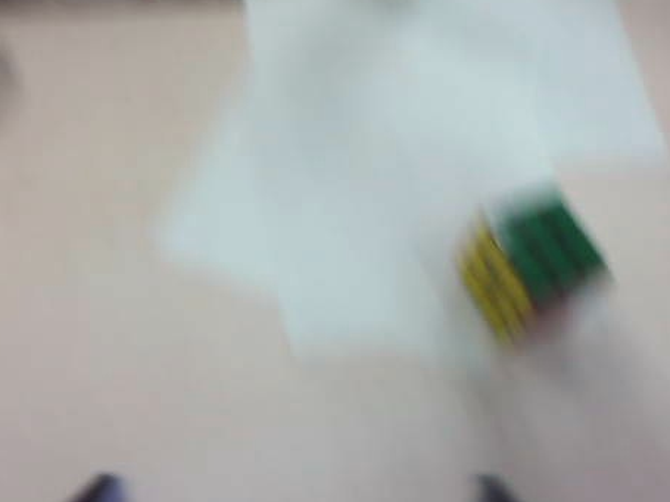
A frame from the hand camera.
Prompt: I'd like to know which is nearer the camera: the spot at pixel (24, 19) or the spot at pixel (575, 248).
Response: The spot at pixel (575, 248)

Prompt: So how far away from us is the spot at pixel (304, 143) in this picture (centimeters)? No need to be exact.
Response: 47 centimetres

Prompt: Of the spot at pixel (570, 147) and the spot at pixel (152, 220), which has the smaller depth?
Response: The spot at pixel (152, 220)

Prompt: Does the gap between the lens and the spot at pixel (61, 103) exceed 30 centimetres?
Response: Yes

